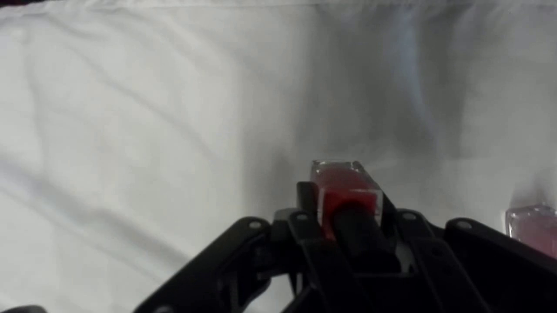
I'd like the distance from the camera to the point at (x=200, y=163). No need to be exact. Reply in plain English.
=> Somewhere near 23 cm.
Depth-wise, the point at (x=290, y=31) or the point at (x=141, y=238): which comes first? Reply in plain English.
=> I'd say the point at (x=290, y=31).
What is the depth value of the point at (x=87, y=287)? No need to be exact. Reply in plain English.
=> 26 cm.
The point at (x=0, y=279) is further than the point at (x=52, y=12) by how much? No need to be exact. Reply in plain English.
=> Approximately 5 cm.
